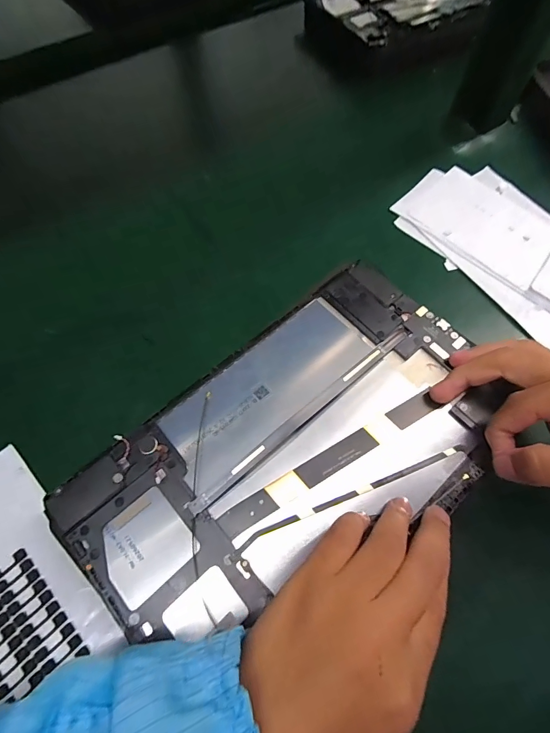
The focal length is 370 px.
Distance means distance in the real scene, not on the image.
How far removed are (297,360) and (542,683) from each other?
22.0cm

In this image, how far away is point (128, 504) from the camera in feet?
0.66

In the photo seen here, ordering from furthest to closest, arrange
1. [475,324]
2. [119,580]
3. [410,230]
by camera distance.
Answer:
[410,230] → [475,324] → [119,580]

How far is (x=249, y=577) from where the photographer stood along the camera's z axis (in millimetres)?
183

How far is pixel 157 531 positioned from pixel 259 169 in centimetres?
86.2

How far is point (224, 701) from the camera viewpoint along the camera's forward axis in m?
0.13

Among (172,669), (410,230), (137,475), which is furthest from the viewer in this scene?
(410,230)

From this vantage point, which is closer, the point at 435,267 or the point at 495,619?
the point at 495,619

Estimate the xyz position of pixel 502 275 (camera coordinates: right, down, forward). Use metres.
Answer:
(0.175, -0.070, 0.275)

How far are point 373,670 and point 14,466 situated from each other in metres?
0.22

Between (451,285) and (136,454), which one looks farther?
(451,285)

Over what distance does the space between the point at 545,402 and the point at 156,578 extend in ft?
0.68

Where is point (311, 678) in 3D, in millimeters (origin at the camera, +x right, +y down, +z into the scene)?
(14, 112, 131)

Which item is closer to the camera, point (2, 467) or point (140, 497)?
point (140, 497)

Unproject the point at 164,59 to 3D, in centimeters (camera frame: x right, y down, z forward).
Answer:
(-22.1, -62.4, 78.9)

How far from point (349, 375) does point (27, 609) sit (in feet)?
0.70

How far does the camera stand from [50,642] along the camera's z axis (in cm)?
19.7

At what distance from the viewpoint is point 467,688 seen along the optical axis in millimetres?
196

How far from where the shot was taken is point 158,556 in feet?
0.62

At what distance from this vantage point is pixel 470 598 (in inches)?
8.55

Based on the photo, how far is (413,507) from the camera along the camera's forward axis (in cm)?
18.8

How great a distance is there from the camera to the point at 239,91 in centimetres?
80.2

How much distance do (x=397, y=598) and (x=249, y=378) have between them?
136 mm
